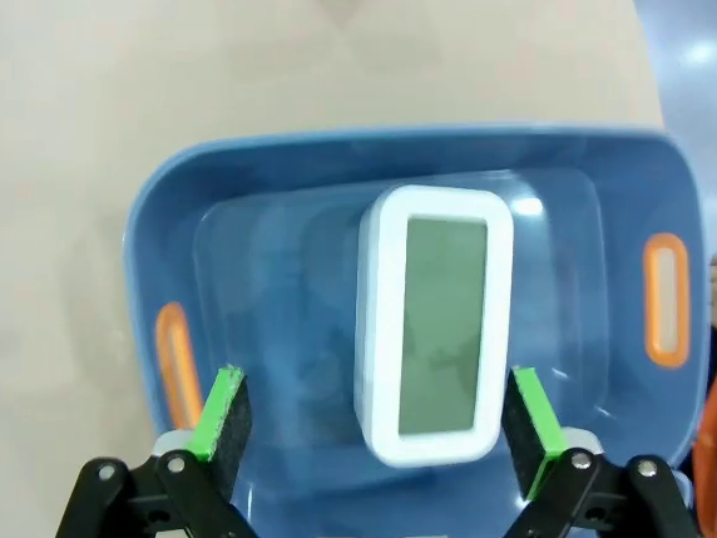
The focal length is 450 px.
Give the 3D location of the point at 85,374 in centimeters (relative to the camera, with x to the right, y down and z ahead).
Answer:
(-16.5, 6.4, 23.6)

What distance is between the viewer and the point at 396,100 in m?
0.263

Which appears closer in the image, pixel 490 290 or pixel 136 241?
pixel 136 241

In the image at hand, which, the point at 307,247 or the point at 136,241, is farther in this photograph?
the point at 307,247

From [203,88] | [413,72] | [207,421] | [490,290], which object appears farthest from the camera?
[413,72]

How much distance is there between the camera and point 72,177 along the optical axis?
0.229 meters

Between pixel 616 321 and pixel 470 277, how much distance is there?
13.0cm

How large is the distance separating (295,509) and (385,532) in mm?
59

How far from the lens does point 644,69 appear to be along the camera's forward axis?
11.86 inches

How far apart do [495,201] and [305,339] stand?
0.419 feet

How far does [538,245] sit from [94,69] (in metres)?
0.301

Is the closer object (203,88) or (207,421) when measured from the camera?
(207,421)

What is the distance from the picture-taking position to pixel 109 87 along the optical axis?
23.0 cm

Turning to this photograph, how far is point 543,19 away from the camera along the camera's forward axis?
0.281 m

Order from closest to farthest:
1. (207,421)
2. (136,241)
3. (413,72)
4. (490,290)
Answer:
(207,421)
(136,241)
(490,290)
(413,72)

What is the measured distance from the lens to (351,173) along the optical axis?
0.742ft

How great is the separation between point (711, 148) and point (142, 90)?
1914 mm

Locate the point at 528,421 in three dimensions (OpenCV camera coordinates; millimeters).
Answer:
(45, 40, 110)

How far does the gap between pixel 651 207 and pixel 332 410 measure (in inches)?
8.85

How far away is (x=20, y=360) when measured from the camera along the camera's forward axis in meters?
0.226

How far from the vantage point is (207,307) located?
0.243 meters

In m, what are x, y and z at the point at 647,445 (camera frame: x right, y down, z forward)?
(0.177, 0.108, 0.225)

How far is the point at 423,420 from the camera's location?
21.4 cm
